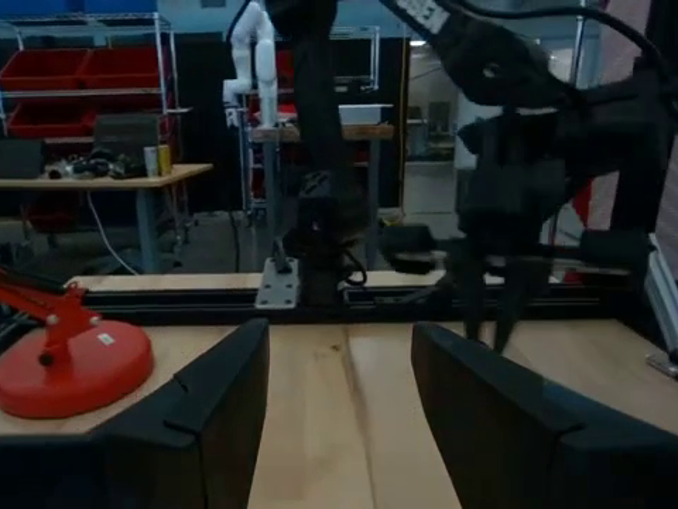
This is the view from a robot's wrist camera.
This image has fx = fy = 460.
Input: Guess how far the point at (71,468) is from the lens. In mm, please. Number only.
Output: 32
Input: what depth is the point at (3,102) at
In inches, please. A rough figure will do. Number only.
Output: 119
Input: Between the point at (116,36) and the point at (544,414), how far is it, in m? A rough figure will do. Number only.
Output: 3.85
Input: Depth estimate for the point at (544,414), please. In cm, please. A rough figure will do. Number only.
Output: 6
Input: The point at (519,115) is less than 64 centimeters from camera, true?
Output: Yes
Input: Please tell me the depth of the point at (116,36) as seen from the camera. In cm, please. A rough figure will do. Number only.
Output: 316
